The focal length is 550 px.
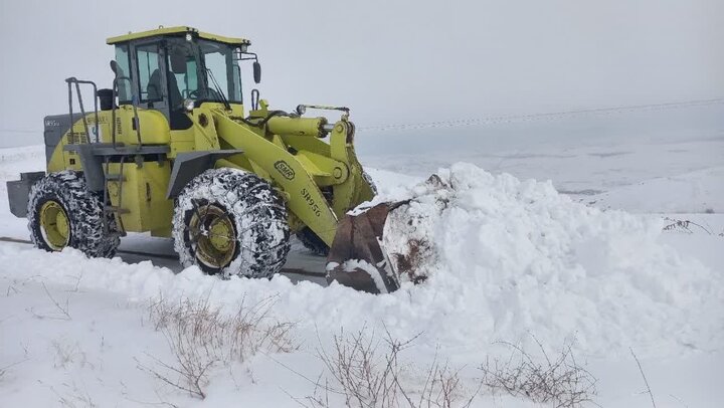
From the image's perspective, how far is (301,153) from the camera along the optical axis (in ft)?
24.0

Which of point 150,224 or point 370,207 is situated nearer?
point 370,207

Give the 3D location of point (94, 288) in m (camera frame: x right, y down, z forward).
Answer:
(-2.70, 0.86, 5.59)

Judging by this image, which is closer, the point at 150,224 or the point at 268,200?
the point at 268,200

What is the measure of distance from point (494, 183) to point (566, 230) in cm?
105

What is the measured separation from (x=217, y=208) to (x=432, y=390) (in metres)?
3.88

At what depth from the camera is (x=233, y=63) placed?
7711 millimetres

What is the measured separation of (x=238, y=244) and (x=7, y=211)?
10744mm

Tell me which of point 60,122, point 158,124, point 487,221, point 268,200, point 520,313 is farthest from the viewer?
point 60,122

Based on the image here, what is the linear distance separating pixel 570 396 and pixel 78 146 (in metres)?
6.94

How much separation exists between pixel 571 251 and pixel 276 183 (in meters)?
3.31

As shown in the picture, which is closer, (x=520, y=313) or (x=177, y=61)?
(x=520, y=313)

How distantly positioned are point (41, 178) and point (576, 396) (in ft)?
27.0

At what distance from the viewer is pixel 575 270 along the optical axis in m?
4.31

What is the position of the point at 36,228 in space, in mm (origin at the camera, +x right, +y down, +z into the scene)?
(-4571, 346, 7793)

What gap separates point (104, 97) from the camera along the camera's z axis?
7.74 metres

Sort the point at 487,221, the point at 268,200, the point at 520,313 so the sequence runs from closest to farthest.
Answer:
the point at 520,313, the point at 487,221, the point at 268,200

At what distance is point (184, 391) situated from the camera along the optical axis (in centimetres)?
301

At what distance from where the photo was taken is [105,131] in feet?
25.0

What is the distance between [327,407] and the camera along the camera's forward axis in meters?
2.76

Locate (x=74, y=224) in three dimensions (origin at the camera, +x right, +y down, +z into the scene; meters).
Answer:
(-3.78, 0.27, 7.30)

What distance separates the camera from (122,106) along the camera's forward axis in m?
7.48

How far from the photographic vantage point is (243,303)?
16.0 ft
